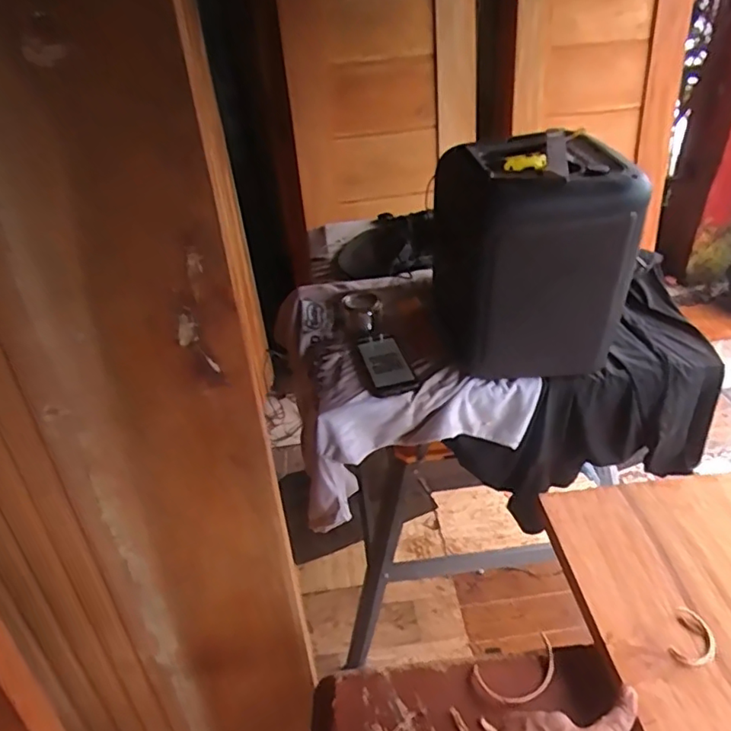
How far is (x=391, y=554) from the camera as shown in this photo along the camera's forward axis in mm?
1272

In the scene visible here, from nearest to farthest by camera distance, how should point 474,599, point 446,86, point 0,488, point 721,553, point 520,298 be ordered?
point 0,488 < point 721,553 < point 520,298 < point 474,599 < point 446,86

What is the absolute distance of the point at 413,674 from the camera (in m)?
0.580

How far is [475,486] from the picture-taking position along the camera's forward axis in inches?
72.92

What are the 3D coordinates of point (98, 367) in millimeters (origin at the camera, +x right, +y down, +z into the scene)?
(-239, 2, 501)

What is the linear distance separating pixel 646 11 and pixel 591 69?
0.719ft

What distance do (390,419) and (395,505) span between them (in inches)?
15.56

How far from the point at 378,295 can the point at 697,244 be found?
2099mm

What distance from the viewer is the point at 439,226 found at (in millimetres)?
1009

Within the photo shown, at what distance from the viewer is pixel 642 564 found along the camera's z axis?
622 millimetres

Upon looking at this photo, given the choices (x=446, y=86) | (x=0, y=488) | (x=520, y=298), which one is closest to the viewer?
(x=0, y=488)

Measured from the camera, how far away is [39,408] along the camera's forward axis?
0.515 m

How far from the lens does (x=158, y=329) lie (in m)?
0.492

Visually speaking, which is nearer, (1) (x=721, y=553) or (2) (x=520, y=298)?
(1) (x=721, y=553)

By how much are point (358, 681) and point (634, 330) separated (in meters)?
0.738

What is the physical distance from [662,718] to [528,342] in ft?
1.580

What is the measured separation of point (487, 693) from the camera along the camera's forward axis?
1.828 ft

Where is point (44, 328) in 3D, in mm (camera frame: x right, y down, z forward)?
(-277, -32, 484)

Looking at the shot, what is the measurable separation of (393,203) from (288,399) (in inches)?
31.91

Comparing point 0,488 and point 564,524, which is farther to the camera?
point 564,524

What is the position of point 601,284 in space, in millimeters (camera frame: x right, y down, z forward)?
(327, -112, 776)

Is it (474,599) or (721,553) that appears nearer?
(721,553)

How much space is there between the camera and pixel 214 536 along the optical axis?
608mm
